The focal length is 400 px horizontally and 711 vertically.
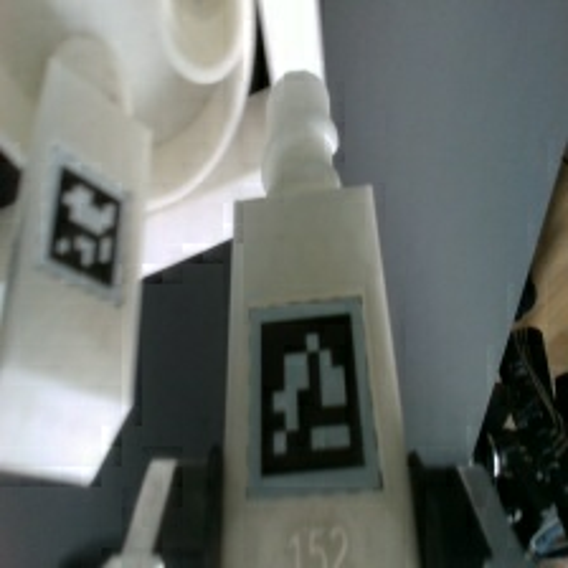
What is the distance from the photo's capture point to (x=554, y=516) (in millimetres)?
542

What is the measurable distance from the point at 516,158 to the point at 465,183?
0.103 feet

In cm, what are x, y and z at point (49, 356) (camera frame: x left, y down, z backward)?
(6.9, 1.3, -11.7)

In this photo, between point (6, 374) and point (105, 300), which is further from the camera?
point (105, 300)

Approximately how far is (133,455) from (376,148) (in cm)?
24.0

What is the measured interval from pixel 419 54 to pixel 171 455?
0.262m

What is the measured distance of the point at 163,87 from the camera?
0.171m

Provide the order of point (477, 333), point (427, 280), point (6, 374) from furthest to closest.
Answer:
point (477, 333) > point (427, 280) > point (6, 374)

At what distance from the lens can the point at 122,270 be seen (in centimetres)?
13.7

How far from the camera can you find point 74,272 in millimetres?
127

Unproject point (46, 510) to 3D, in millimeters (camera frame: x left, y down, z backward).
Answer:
(209, 113, -348)

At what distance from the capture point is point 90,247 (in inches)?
5.18

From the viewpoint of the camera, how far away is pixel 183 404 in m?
0.308

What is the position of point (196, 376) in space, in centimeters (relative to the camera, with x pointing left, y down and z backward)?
(6.7, 4.0, -29.5)

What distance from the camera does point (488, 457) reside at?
22.83 inches

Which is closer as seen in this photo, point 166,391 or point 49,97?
point 49,97

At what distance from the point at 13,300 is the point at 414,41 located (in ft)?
0.582

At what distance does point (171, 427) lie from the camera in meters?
0.321

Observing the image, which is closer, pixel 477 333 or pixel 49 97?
pixel 49 97

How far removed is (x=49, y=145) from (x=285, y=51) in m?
0.083

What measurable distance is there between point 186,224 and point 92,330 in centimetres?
6.3

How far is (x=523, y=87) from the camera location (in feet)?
0.735

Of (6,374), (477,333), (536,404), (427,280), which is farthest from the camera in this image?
(536,404)
